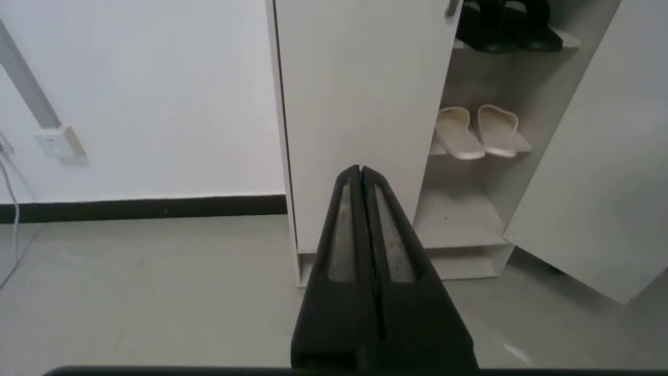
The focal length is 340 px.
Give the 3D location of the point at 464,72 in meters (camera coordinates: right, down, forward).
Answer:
(0.313, -0.278, 0.809)

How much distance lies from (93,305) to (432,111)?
2.944 ft

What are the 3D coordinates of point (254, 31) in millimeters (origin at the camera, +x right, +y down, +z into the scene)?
(-164, -334, 723)

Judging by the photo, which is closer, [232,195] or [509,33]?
[509,33]

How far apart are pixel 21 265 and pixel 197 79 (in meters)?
0.715

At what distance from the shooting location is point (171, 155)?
2.968 feet

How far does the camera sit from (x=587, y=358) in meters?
0.755

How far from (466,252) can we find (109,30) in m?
0.982

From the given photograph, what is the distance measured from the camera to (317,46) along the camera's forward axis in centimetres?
47.1

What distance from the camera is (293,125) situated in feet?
1.789

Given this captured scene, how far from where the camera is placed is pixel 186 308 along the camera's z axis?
32.65 inches

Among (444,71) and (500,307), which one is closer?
(444,71)

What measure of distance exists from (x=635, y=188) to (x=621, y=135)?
0.316 ft

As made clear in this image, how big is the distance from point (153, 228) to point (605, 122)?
1.091m

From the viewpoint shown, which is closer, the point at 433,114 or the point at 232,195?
the point at 433,114

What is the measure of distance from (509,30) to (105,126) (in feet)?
2.951

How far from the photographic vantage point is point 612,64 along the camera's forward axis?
1.699 ft

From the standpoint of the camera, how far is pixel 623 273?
0.647 meters

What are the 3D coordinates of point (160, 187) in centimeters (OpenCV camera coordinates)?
(-48.6, -0.9, 97.1)

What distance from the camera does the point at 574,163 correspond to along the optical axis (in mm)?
619

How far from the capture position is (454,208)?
0.876 metres
